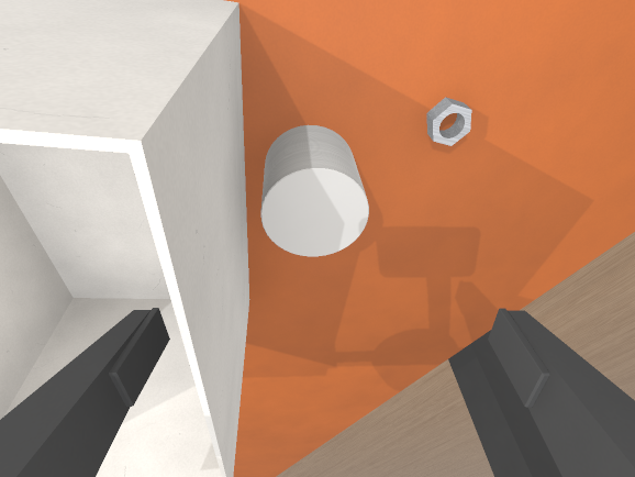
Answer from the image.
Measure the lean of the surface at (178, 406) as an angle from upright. 0 deg
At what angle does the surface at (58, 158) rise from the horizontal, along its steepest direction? 0 deg
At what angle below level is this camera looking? 50 deg
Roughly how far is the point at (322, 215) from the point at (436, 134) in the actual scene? 62 millimeters
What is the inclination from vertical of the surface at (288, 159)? 0 deg
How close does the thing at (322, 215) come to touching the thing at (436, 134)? 35 millimeters
